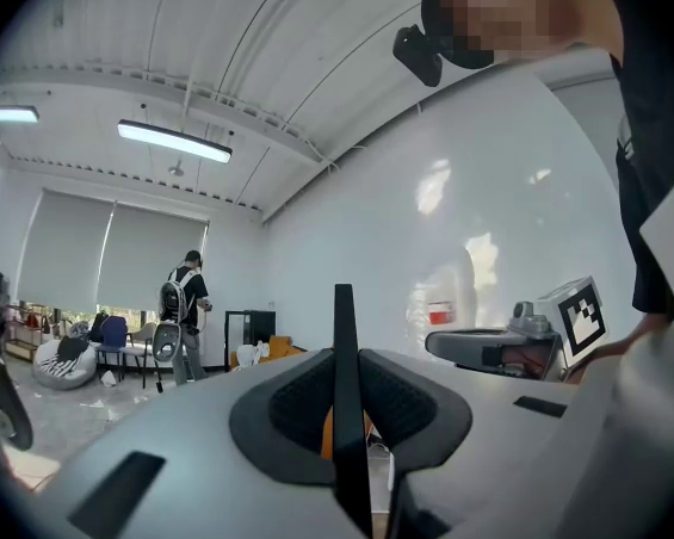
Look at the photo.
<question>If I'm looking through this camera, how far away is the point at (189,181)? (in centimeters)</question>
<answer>222.1 cm</answer>
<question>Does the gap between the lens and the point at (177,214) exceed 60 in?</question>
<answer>yes</answer>
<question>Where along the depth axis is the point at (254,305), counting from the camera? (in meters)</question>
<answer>3.100 m</answer>
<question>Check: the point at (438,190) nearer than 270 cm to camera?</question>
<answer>yes</answer>
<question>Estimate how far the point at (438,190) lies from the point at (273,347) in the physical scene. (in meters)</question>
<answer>2.461 m</answer>
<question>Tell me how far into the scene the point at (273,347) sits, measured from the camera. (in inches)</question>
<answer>86.7 in</answer>
